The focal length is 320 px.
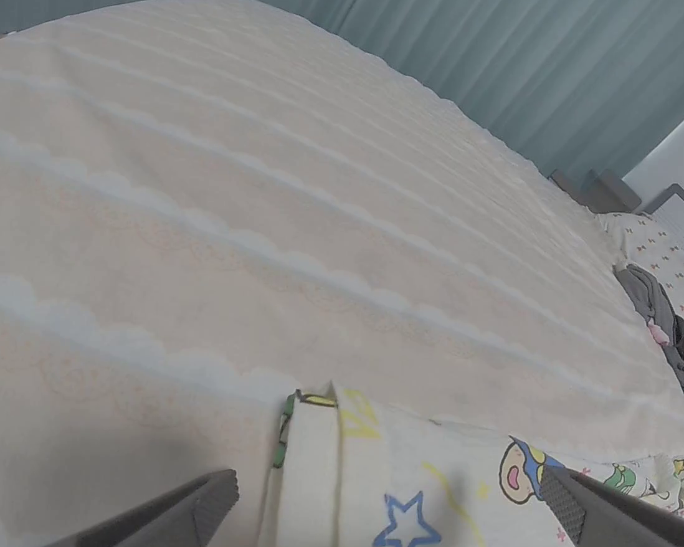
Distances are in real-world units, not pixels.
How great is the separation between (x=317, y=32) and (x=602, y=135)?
4.943ft

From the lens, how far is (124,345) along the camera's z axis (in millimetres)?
110

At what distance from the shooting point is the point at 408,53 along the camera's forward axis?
116.1 centimetres

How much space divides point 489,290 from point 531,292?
0.084 meters

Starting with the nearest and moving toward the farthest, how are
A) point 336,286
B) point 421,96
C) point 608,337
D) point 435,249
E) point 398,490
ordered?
point 398,490 < point 336,286 < point 435,249 < point 608,337 < point 421,96

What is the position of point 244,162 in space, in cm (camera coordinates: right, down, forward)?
(-6.9, -7.8, 22.4)

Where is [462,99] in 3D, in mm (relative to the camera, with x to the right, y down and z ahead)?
(500, -775, 1276)

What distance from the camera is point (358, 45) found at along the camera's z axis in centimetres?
115.0

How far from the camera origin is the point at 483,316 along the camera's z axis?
0.755 ft

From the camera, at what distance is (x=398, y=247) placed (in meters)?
0.238

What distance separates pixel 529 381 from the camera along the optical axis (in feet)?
0.660

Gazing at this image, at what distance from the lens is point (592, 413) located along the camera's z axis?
0.215 m

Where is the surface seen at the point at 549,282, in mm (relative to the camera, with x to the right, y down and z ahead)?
(260, 6, 357)

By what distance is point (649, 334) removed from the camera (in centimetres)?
52.9

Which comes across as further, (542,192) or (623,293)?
(542,192)

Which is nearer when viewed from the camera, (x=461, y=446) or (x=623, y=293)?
(x=461, y=446)

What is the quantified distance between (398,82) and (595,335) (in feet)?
2.479

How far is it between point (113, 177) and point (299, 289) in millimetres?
124

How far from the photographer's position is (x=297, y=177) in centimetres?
24.2

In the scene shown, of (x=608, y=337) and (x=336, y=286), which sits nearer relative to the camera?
(x=336, y=286)

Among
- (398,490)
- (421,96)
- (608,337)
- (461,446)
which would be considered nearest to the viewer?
(398,490)

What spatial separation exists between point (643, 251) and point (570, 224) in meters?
0.644

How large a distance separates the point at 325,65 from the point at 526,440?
62.9 cm
